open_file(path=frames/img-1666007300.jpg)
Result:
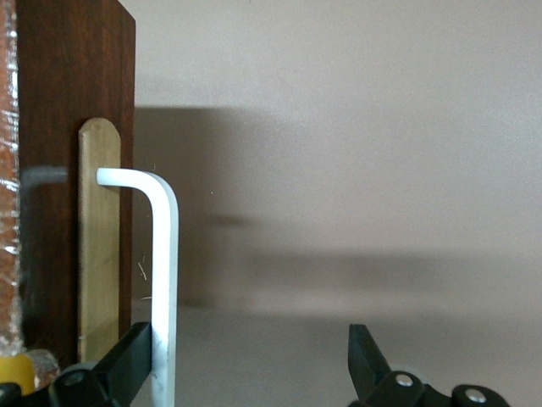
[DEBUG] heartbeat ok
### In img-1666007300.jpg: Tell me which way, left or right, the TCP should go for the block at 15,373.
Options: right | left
left

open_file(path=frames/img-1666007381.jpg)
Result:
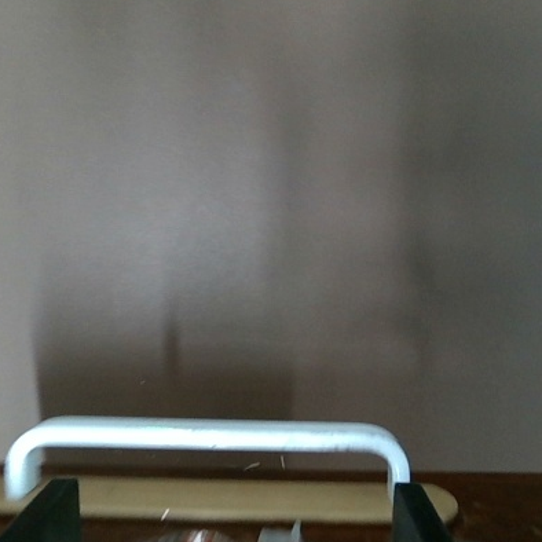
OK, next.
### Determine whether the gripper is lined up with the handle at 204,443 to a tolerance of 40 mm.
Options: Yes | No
Yes

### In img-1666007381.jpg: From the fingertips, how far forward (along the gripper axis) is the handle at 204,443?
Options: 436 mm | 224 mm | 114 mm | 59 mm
59 mm

